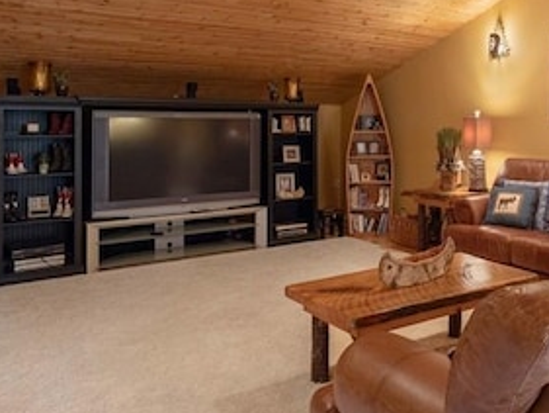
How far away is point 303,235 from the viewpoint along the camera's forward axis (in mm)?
6316

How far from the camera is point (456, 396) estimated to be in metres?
1.28

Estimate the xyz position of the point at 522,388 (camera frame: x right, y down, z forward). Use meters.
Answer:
(0.48, 0.35, 1.16)

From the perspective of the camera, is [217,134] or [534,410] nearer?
[534,410]

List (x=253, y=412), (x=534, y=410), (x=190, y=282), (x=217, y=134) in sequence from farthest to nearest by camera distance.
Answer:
1. (x=217, y=134)
2. (x=190, y=282)
3. (x=253, y=412)
4. (x=534, y=410)

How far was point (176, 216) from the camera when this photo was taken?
577 centimetres

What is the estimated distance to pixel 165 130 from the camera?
5632mm

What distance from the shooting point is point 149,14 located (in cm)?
469

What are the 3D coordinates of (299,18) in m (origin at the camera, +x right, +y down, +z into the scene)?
(0.22, -1.59, 5.00)

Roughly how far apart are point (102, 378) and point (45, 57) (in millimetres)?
3008

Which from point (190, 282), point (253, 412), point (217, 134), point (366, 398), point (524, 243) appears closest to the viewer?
point (366, 398)

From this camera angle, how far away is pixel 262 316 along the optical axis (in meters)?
4.01

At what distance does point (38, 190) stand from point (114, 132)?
80 centimetres

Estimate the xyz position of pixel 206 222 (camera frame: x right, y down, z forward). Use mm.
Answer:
(-624, 127, 6163)

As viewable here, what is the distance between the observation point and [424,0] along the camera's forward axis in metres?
4.95

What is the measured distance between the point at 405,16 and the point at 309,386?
3534 mm

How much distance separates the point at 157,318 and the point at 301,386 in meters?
1.41

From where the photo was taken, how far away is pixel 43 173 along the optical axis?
17.6ft

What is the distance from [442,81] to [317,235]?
2060 mm

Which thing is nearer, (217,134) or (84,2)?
(84,2)

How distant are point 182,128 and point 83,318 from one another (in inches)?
81.4

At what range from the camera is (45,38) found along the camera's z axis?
16.1 ft

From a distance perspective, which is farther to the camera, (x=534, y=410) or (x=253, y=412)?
(x=253, y=412)
